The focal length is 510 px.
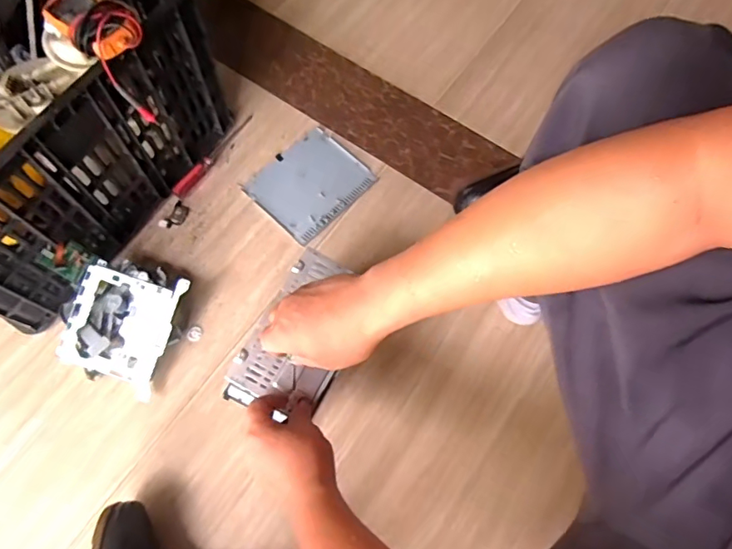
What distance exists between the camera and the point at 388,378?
2.410 ft

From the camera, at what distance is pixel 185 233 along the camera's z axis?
826 millimetres

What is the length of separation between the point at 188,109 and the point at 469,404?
622mm

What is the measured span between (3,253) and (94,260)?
0.117m

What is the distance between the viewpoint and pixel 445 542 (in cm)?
68.5

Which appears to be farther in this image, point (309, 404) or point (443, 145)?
point (443, 145)

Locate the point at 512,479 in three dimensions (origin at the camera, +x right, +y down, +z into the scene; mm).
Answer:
(209, 291, 718)

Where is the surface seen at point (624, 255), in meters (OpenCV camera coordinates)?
(0.157, -0.011, 0.307)

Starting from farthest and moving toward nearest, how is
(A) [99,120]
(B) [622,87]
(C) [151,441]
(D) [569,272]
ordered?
1. (C) [151,441]
2. (A) [99,120]
3. (B) [622,87]
4. (D) [569,272]

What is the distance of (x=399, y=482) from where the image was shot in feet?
2.320

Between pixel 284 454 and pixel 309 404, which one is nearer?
pixel 284 454

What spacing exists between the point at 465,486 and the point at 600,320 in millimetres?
410

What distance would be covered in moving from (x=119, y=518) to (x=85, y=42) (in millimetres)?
566

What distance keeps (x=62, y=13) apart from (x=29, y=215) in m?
0.247

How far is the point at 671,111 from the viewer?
0.354 m

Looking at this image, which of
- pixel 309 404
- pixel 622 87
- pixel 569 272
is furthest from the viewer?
pixel 309 404

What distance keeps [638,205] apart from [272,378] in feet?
1.326

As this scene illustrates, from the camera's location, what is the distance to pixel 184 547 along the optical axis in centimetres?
65.3

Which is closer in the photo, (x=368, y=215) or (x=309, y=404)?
(x=309, y=404)

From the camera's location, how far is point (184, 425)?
71.9 centimetres

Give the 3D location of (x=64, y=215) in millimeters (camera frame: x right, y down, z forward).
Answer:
(-407, -80, 682)

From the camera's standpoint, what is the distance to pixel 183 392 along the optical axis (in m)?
0.736

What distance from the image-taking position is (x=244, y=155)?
88.9 centimetres
